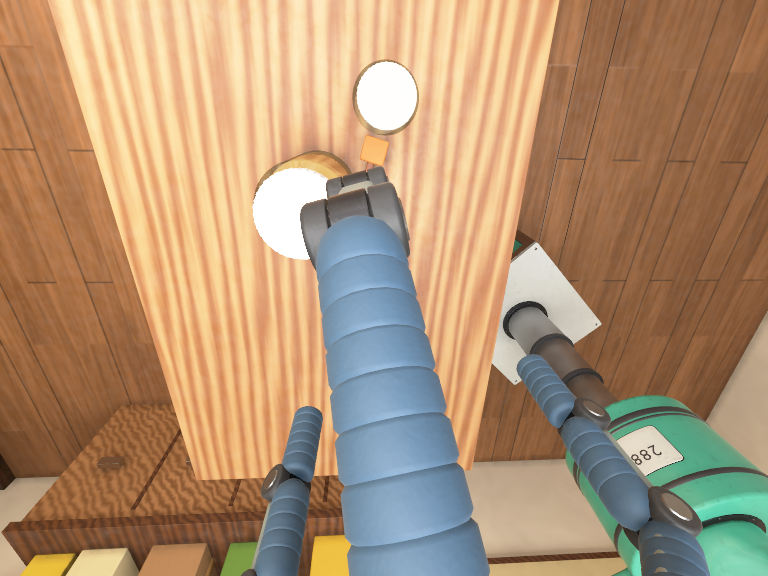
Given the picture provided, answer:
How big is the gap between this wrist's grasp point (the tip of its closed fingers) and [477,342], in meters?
0.85

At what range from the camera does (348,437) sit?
42 mm

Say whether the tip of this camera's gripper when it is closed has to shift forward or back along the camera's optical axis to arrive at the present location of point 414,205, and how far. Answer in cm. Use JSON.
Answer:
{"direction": "forward", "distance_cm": 63.0}

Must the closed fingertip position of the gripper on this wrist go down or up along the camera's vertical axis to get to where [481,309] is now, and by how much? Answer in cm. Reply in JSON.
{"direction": "down", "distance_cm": 3.4}

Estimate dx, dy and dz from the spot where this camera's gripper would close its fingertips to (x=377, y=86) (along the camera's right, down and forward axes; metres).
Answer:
(-0.020, -0.333, 0.351)

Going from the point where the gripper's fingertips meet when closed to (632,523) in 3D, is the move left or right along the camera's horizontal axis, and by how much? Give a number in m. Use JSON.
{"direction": "right", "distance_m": 0.070}

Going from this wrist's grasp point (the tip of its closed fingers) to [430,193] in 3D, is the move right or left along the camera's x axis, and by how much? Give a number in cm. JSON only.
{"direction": "right", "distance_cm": 9.8}

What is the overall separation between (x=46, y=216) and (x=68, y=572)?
145.7 centimetres

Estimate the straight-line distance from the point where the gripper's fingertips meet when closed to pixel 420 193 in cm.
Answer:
67.0

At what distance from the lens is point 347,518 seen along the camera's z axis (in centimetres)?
3.9

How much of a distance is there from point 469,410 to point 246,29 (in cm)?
111.3

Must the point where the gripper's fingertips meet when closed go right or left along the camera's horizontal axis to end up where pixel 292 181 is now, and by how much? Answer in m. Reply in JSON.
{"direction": "left", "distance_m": 0.143}

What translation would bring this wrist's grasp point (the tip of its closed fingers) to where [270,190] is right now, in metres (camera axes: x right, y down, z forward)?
(-0.176, -0.168, 0.330)

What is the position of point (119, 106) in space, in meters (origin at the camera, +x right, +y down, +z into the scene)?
(-0.531, -0.364, 0.688)

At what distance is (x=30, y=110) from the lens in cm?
134.8

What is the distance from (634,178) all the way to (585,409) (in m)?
1.89

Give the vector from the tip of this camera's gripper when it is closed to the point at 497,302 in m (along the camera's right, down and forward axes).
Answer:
(0.297, 0.014, 0.752)

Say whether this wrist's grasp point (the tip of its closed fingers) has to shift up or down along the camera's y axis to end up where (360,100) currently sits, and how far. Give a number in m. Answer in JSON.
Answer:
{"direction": "up", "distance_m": 0.315}

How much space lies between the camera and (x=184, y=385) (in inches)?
38.77

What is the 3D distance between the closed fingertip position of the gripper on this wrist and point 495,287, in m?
0.79
